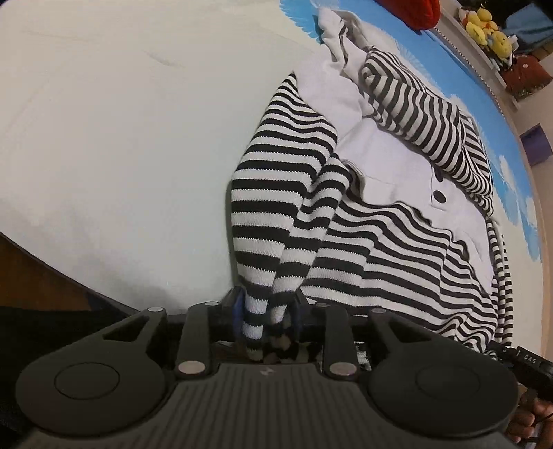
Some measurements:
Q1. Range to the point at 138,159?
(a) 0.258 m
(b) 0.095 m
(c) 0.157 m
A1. c

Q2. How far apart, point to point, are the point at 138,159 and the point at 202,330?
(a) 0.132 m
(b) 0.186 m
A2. a

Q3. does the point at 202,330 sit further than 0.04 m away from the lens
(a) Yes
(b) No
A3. a

